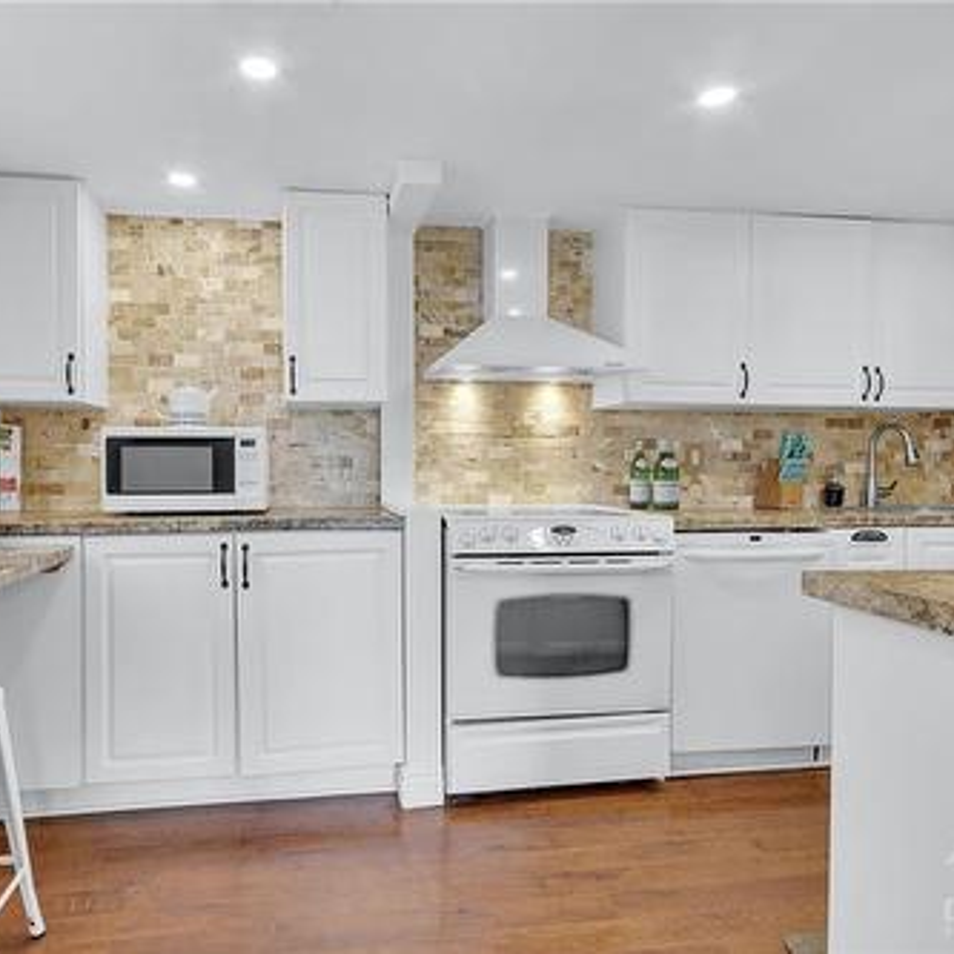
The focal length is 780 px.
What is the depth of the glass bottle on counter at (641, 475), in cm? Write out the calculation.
Endpoints: (640, 441), (639, 509)
Real size ≈ 28.8 cm
Apparent size = √((640 − 639)² + (509 − 441)²) = 68 px
Distance from the camera = focal length × real size ÷ apparent size = 780 × 28.8 ÷ 68 = 330.4 cm
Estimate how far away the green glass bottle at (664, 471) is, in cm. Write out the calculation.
Endpoints: (667, 442), (665, 510)
Real size ≈ 28.6 cm
Apparent size = √((667 − 665)² + (510 − 442)²) = 68 px
Distance from the camera = focal length × real size ÷ apparent size = 780 × 28.6 ÷ 68 = 328.1 cm
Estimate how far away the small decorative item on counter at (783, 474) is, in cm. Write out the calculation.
Endpoints: (793, 429), (774, 510)
Real size ≈ 36.5 cm
Apparent size = √((793 − 774)² + (510 − 429)²) = 83 px
Distance from the camera = focal length × real size ÷ apparent size = 780 × 36.5 ÷ 83 = 343.0 cm
